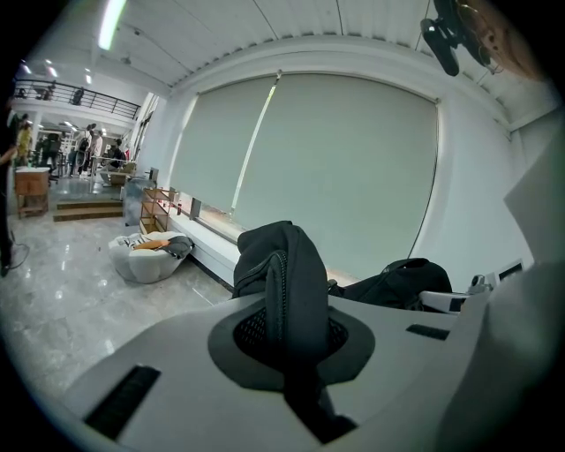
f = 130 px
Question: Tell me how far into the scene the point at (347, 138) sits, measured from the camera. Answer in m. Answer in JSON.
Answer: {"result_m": 0.946}

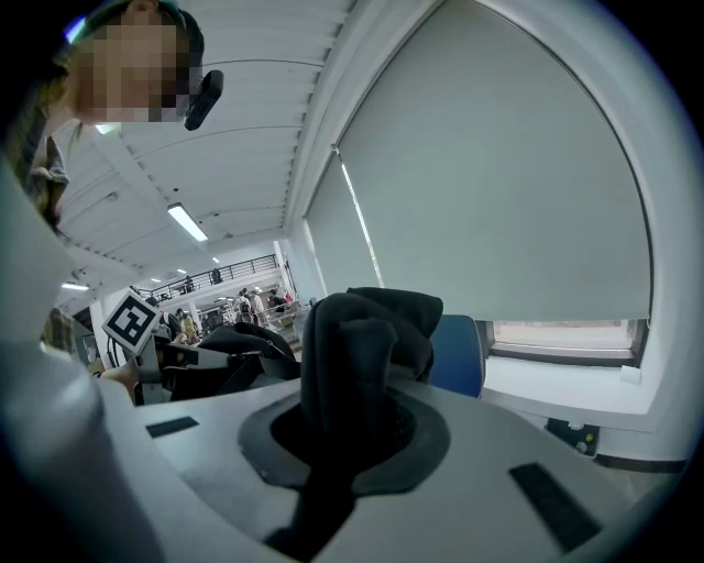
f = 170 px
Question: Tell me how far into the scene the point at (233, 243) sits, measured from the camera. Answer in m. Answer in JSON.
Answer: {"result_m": 3.224}

